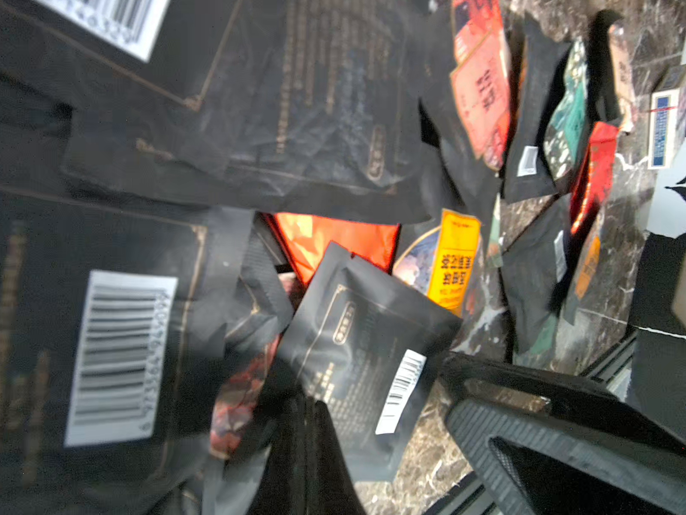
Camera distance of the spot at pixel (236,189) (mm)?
Estimated at 68 mm.
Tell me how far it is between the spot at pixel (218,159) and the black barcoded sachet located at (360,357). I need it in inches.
Looks like 3.1 in.
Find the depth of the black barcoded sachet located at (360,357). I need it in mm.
It's roughly 108 mm from the lens.
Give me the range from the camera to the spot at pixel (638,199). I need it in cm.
It's about 39.2 cm away.
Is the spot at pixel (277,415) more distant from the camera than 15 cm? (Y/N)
N
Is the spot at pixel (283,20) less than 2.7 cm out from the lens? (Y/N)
N
